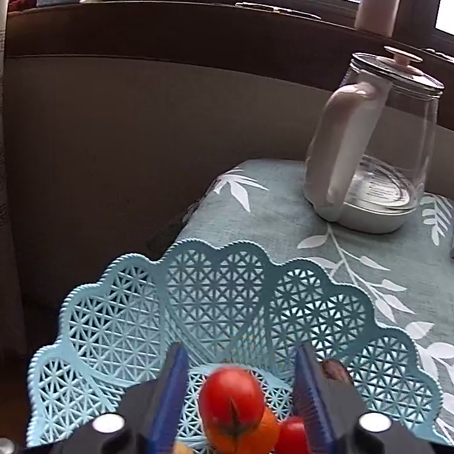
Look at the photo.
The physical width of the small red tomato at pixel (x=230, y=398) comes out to 31 mm.
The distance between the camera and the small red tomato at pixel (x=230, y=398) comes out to 158 mm.
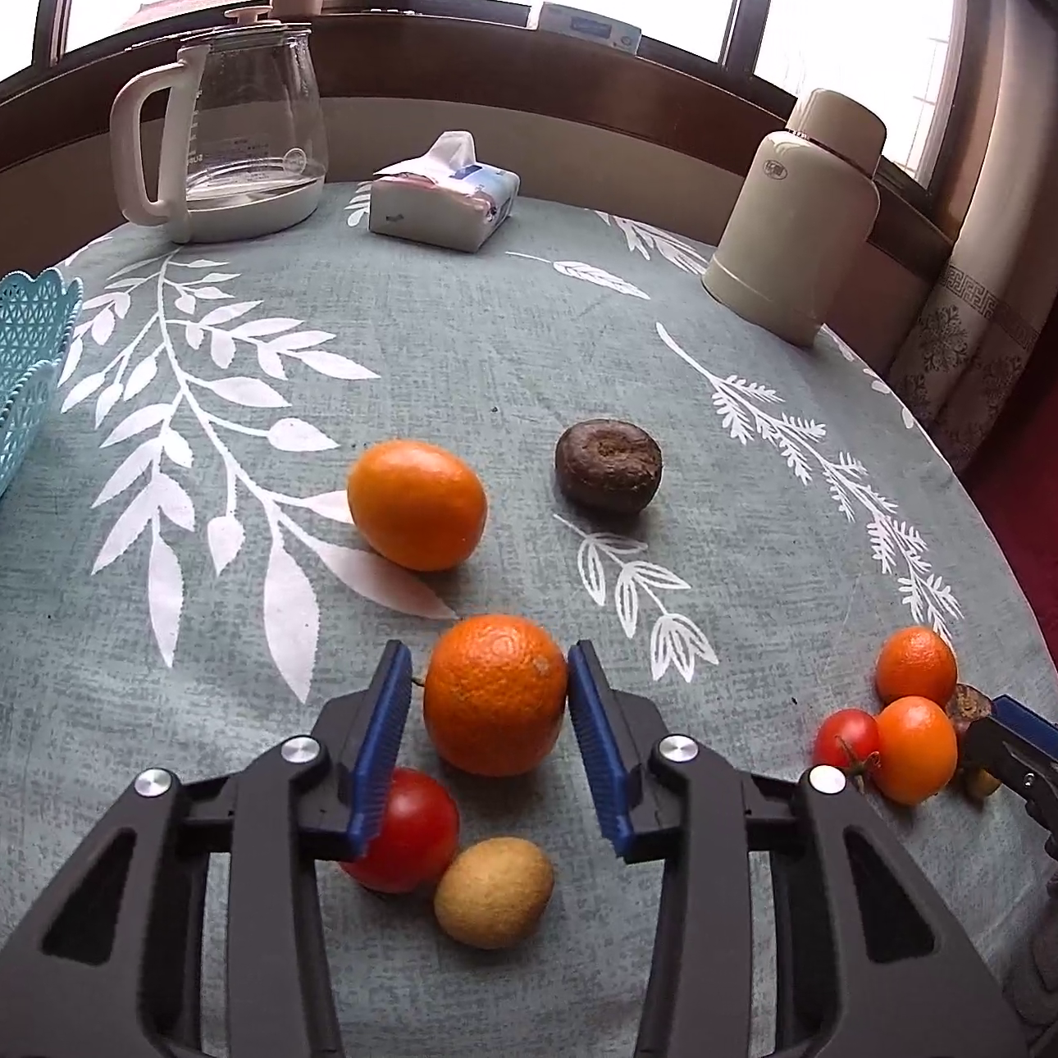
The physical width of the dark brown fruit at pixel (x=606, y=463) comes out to 40 mm.
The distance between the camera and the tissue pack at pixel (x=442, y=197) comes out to 308 mm.
